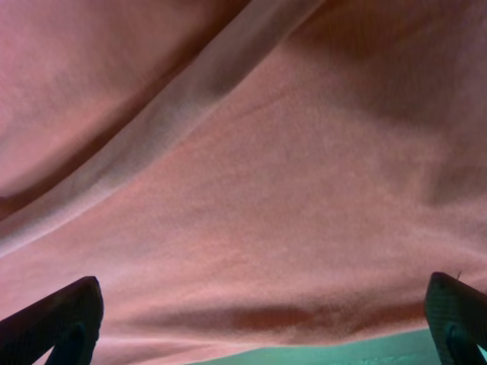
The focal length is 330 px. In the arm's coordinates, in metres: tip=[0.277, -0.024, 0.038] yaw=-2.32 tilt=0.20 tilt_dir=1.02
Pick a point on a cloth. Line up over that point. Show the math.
Cloth: pixel (256, 157)
Going straight down, the gripper lands at: (285, 209)
Error right in the picture: about -0.013 m
Error up in the picture: about 0.023 m
Picture right, in the arm's axes = (cos(yaw), sin(yaw)) = (cos(-2.32), sin(-2.32)) = (-0.681, -0.732)
Picture up, in the arm's axes = (-sin(yaw), cos(yaw)) = (0.732, -0.681)
Move = error right * picture right + error up * picture up = -0.013 * (-0.681, -0.732) + 0.023 * (0.732, -0.681) = (0.026, -0.006) m
Target = tip + move = (0.277, -0.024) + (0.026, -0.006) = (0.303, -0.030) m
Distance to move = sqrt(0.026^2 + (-0.006)^2) = 0.027 m
Lined up already (within 0.02 m)? 0.027 >= 0.02, so no
